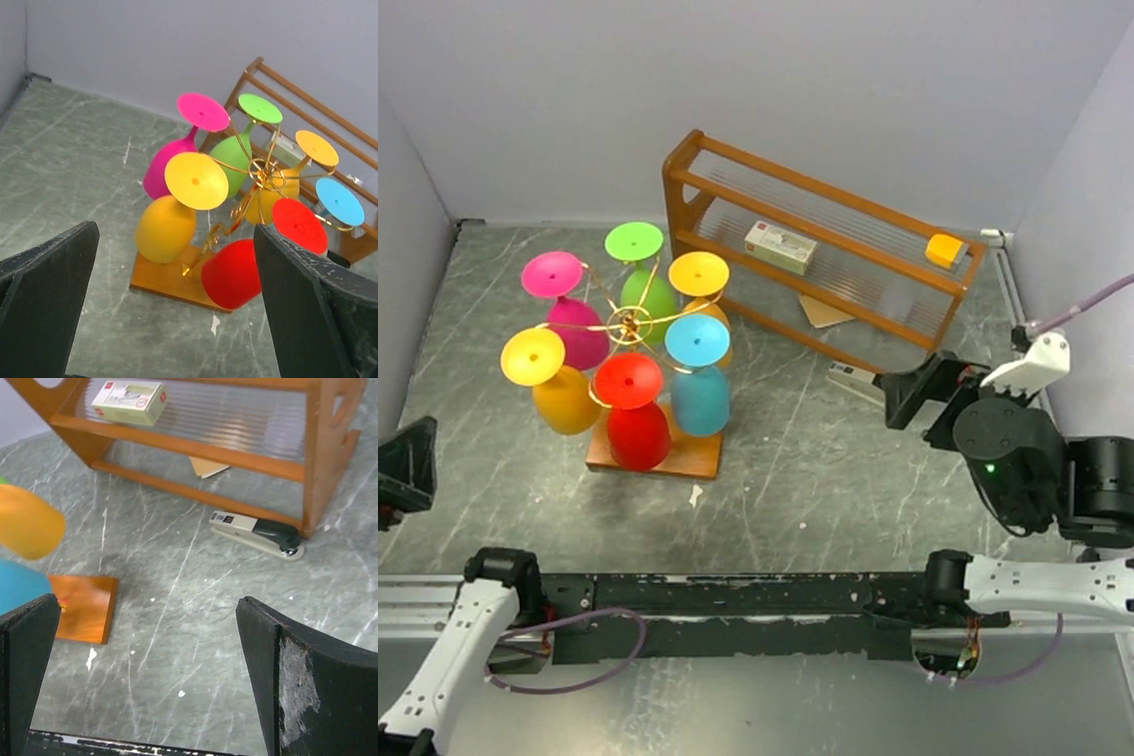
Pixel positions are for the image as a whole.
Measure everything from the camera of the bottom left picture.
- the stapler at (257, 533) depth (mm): 461
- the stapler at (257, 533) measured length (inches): 6
